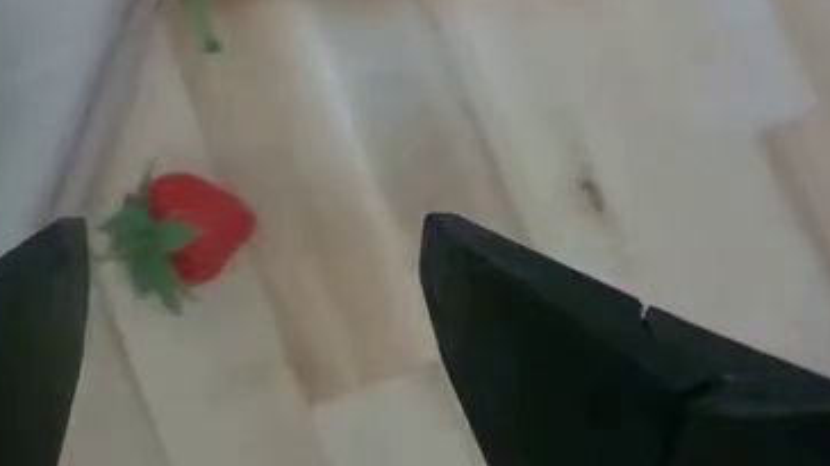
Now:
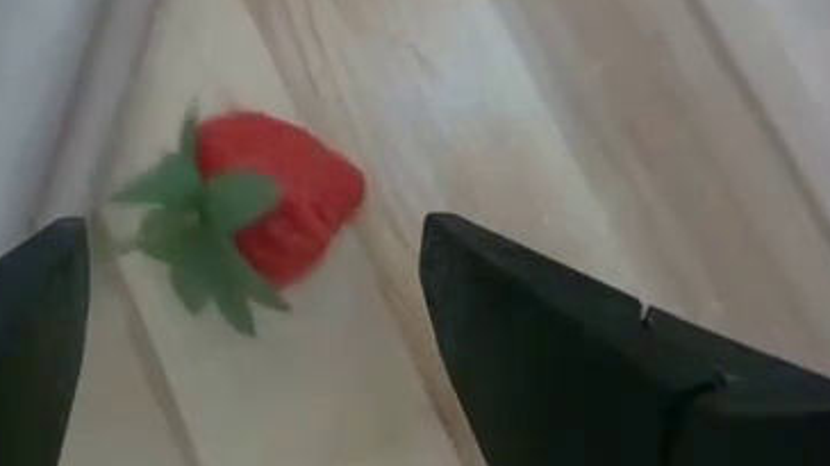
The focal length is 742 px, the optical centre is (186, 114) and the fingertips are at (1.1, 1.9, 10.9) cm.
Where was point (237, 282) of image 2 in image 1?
[170, 283]
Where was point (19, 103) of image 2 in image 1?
[35, 160]
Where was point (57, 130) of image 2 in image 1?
[60, 180]
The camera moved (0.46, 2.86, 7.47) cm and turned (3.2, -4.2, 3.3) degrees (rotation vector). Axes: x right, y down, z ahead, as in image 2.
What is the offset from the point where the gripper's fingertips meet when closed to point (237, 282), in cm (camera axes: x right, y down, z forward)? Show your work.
In image 1: (170, 283)
Lens distortion: small
Corrected for the turn = (170, 283) rotated by (-3.2, 4.2, -3.3) degrees = (236, 327)
Parallax in y = 327 − 282 = 45 px
Pixels from centre = 327 − 114 = 213 px
Depth = (focal length × move down − pixels from centre × move ahead) ÷ parallax = (742 × 2.86 − 213 × 7.47) ÷ 45 = (2122.12 − 1591.11) ÷ 45 = 531.01 ÷ 45 = 11.8 cm
Right of the camera = (x − centre x) × depth ÷ focal length = (237 − 186) × 11.8 ÷ 742 = 0.8 cm
Down from the camera = (y − centre y) × depth ÷ focal length = (282 − 114) × 11.8 ÷ 742 = 2.7 cm
Offset = (right, down, depth) − fingertips = (0.8, 2.7, 11.8) − (1.1, 1.9, 10.9) = (-0.3, 0.8, 0.9) cm
Between the fingers? maybe
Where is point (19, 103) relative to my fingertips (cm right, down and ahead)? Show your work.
In image 1: (35, 160)
Lens distortion: small
Corrected for the turn = (35, 160) rotated by (-3.2, 4.2, -3.3) degrees = (94, 208)
Parallax in y = 208 − 103 = 105 px
Pixels from centre = 208 − 114 = 94 px
Depth = (focal length × move down − pixels from centre × move ahead) ÷ parallax = (742 × 2.86 − 94 × 7.47) ÷ 105 = (2122.12 − 702.18) ÷ 105 = 1419.94 ÷ 105 = 13.5 cm
Right of the camera = (x − centre x) × depth ÷ focal length = (19 − 186) × 13.5 ÷ 742 = -3.0 cm
Down from the camera = (y − centre y) × depth ÷ focal length = (103 − 114) × 13.5 ÷ 742 = -0.2 cm
Offset = (right, down, depth) − fingertips = (-3.0, -0.2, 13.5) − (1.1, 1.9, 10.9) = (-4.1, -2.1, 2.6) cm
Between the fingers? no
